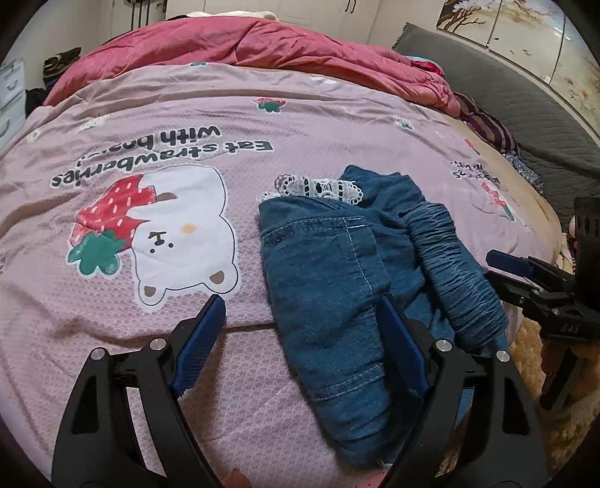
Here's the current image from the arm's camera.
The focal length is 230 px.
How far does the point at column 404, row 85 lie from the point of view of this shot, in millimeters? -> About 722 millimeters
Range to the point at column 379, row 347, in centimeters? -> About 9.9 centimeters
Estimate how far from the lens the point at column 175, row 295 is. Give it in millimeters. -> About 125 millimeters
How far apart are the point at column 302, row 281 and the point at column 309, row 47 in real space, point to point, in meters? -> About 0.841 meters
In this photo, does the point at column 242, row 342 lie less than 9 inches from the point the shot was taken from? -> Yes
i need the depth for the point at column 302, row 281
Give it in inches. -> About 4.8 inches
